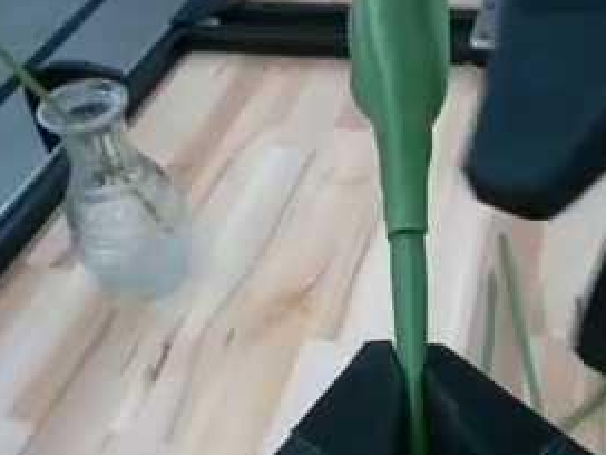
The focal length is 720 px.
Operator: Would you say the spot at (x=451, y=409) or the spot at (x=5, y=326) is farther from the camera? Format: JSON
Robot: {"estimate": "spot at (x=5, y=326)"}
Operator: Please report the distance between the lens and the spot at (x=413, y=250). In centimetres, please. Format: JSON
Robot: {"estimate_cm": 10.5}
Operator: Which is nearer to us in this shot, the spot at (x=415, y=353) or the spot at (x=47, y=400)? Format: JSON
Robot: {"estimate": "spot at (x=415, y=353)"}
